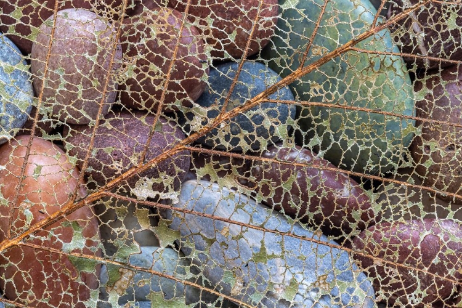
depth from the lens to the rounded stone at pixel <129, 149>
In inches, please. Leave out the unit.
7.1
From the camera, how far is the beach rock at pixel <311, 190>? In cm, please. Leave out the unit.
18.9
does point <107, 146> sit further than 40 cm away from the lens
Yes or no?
No
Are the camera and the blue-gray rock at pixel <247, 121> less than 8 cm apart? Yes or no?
No
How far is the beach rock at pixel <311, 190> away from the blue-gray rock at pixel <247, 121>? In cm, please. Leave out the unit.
2.4
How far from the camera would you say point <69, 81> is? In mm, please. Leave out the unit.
177
